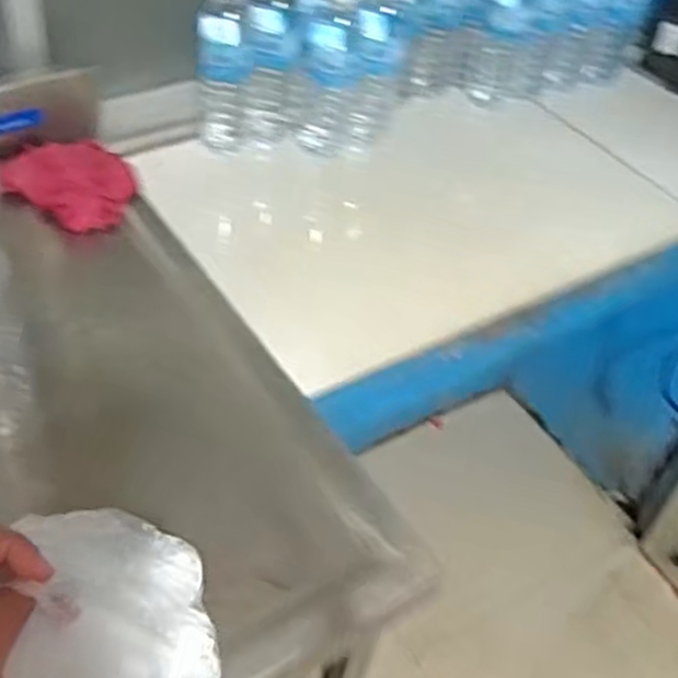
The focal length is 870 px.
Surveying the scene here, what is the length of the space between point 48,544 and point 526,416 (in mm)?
1564

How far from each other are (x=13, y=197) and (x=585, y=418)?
126.1 centimetres

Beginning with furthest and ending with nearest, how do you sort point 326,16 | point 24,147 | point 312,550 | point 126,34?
point 126,34
point 326,16
point 24,147
point 312,550

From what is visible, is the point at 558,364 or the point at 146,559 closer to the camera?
the point at 146,559

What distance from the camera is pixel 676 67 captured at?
1.259m

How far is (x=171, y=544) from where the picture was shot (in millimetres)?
474

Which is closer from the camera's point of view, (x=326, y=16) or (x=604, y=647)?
(x=326, y=16)

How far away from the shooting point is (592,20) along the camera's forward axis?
1.145m

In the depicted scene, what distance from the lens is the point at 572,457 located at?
1830mm

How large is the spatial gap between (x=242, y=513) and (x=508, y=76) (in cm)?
75.7

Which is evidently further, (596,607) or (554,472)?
(554,472)

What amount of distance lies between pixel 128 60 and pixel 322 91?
0.873ft

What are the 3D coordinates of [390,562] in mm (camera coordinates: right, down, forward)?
(35, 159, 638)

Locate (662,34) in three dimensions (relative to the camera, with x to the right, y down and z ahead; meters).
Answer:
(0.455, -0.433, 1.255)

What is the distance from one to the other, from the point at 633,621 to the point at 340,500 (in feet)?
3.566

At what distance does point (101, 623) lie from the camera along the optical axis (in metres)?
0.421

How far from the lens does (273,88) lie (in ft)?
3.270

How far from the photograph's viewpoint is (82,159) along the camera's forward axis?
0.836 m

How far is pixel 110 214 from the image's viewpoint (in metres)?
0.843

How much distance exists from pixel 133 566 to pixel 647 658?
4.344 ft

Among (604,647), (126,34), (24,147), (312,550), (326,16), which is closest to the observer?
(312,550)

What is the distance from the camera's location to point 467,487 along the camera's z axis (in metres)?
1.714

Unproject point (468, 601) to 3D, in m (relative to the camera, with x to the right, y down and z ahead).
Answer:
(0.224, 0.462, 1.588)
